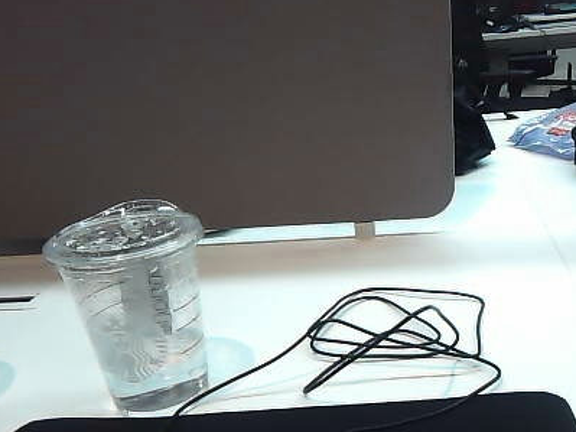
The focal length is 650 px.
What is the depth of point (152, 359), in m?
0.426
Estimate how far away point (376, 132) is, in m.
0.669
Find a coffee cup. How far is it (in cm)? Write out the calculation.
Location: (130, 308)
Opposite edges: (107, 209), (196, 392)
Size in the image = √((196 - 107)² + (392 - 209)²) = 203 px
Actual size ≈ 13.7 cm
Distance = focal length × actual size / size in the image = 650 × 13.7 / 203 = 43.9 cm
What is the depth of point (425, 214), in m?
0.710
